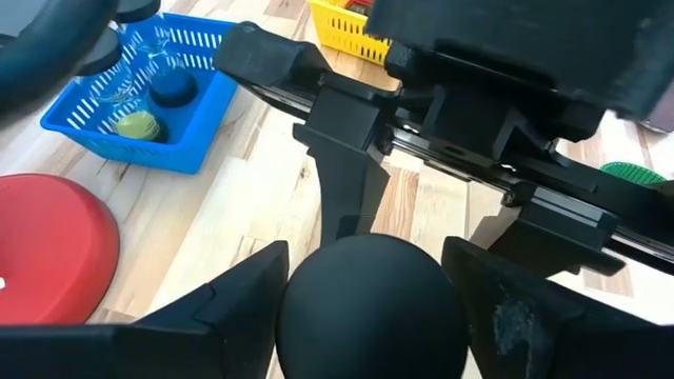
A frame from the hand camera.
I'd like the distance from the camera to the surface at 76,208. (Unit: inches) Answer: 9.8 in
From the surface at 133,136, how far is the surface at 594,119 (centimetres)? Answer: 31.9 cm
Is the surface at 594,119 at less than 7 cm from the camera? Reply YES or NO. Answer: NO
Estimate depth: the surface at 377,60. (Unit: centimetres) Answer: 37.4 cm
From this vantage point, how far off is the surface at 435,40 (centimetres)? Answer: 6.7 cm
